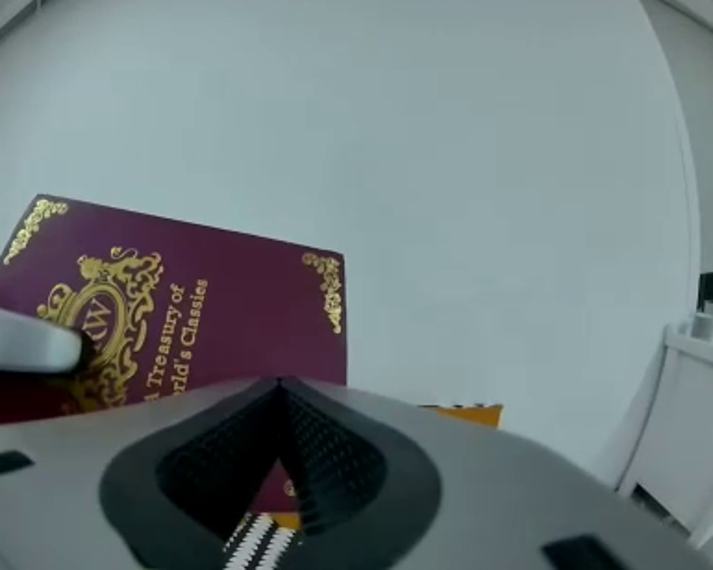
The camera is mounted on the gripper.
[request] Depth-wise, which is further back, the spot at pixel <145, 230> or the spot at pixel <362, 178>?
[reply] Between the spot at pixel <145, 230> and the spot at pixel <362, 178>, the object deeper in the scene is the spot at pixel <362, 178>.
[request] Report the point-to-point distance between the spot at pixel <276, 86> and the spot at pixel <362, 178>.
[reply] The vector from the spot at pixel <276, 86> to the spot at pixel <362, 178> has a length of 39.3 centimeters.
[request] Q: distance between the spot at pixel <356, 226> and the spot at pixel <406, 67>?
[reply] Measured in 3D, the distance from the spot at pixel <356, 226> to the spot at pixel <406, 67> is 50.0 centimeters.
